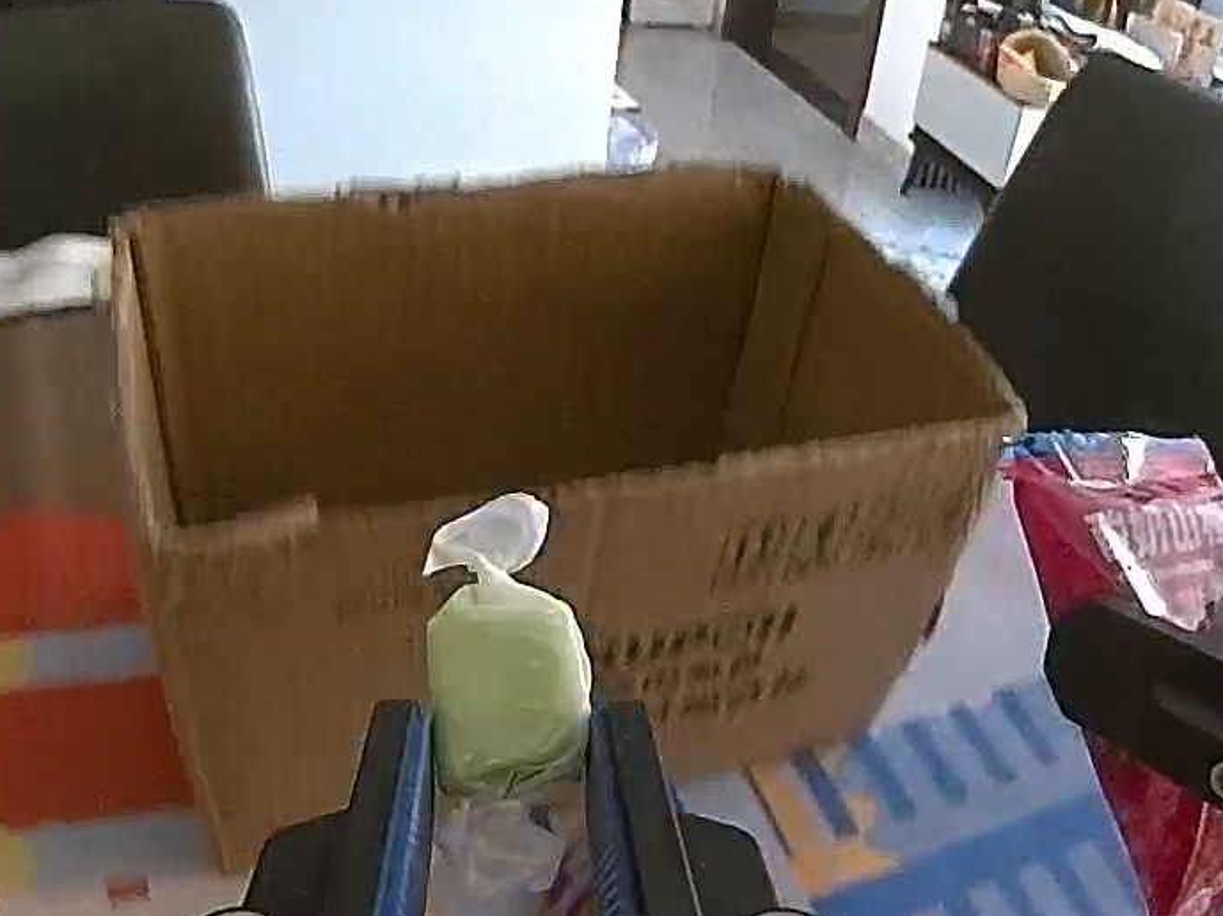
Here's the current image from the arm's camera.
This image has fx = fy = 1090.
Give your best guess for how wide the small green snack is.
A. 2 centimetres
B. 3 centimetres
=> A
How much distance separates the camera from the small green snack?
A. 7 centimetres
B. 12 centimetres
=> B
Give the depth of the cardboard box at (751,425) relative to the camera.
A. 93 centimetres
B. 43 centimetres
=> B
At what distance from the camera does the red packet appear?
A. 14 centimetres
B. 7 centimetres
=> A
